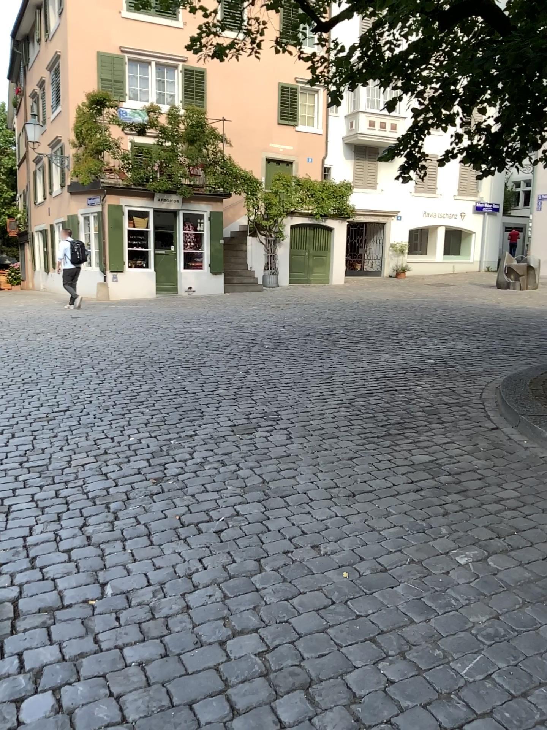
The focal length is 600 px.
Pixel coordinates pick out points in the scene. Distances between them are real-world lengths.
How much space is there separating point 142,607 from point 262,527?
82 cm

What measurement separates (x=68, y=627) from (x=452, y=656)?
1.44 meters

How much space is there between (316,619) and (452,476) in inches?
69.5

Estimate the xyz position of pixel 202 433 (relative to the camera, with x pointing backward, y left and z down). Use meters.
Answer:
(-4.61, 0.55, 0.54)

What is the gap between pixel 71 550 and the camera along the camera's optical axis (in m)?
2.91

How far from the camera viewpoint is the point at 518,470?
3.91 meters

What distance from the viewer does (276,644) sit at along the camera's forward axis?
2213 millimetres

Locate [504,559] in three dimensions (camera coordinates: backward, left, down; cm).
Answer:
(-279, -106, 90)

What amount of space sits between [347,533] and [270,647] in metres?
0.95

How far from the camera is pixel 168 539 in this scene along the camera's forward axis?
3.01 m

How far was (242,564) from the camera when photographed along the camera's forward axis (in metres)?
2.76

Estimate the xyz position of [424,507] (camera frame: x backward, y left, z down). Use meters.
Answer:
(-3.35, -0.83, 0.80)

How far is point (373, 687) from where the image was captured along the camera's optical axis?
78.5 inches

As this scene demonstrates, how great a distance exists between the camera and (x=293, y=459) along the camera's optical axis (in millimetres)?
4086

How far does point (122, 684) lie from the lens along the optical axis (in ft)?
6.64

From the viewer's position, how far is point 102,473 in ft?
12.7
